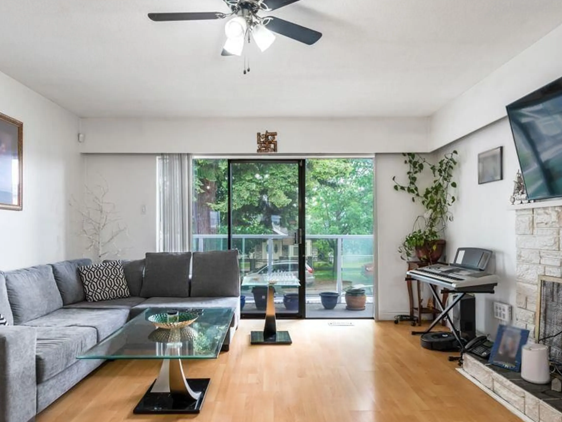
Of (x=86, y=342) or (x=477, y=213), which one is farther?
(x=477, y=213)

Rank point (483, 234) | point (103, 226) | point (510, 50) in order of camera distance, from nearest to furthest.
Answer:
point (510, 50)
point (483, 234)
point (103, 226)

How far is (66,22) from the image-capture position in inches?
108

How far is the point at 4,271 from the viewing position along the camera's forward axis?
339 centimetres

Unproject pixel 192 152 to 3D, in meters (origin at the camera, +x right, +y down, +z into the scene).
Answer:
(-1.11, -0.71, 5.12)

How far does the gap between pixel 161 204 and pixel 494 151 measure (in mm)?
3743

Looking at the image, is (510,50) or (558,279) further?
(510,50)

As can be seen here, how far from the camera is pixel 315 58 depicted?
3356mm

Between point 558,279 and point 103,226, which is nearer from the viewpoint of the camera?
point 558,279

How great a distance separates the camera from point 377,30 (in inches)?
114

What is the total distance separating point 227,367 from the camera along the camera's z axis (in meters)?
3.31

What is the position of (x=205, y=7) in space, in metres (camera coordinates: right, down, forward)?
(-0.47, -1.26, 2.64)

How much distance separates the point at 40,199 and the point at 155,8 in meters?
2.53

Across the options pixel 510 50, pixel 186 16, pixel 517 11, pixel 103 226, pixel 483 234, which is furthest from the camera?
pixel 103 226

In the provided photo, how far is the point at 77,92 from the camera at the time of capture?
4153mm

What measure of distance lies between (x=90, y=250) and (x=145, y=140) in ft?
5.02

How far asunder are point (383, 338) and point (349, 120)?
2641 mm

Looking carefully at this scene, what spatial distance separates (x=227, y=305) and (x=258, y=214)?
157 cm

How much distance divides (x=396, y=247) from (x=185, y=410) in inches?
137

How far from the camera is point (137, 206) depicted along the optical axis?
5.12 meters

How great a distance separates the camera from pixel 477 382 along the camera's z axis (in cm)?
298

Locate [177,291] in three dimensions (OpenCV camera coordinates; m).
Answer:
(-1.14, 0.90, 4.43)

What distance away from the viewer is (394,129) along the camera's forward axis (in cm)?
516
